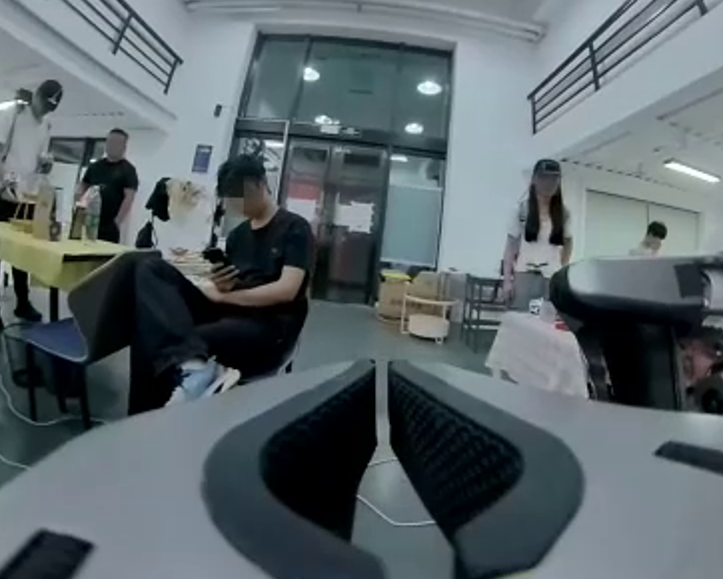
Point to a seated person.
(224,288)
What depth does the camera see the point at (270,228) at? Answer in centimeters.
~127cm.
